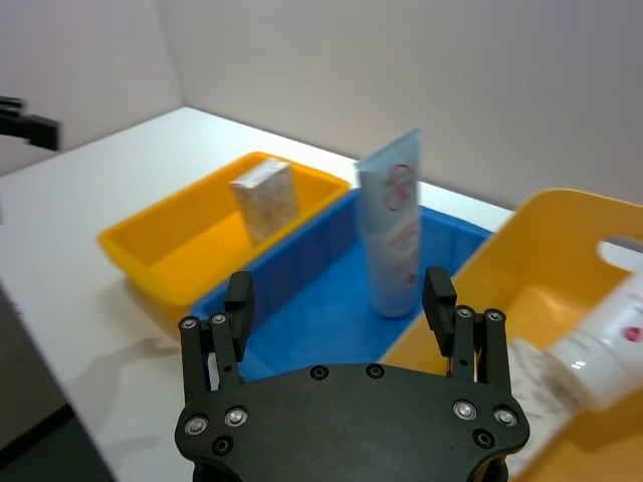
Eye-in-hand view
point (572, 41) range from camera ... 37.5 cm.
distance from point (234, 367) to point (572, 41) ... 42.9 cm.
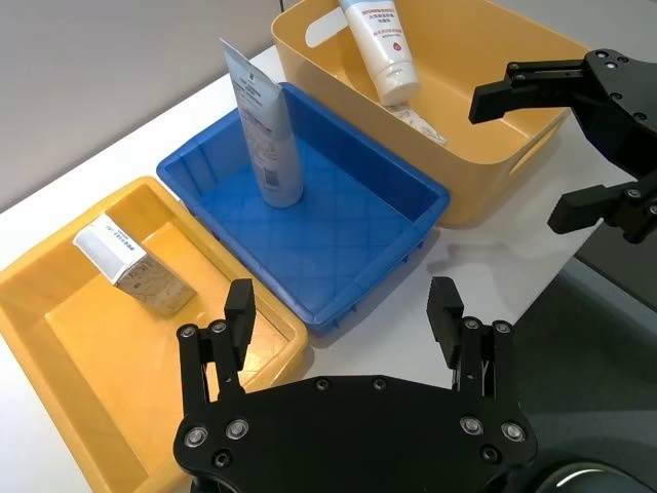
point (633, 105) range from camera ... 17.2 cm.
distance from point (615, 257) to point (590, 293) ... 18.8 cm.
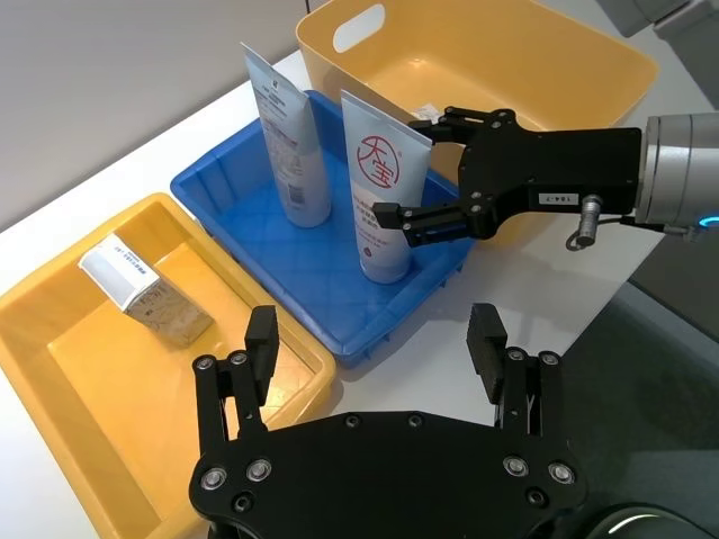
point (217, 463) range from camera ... 10.6 cm.
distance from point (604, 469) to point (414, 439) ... 127.4 cm.
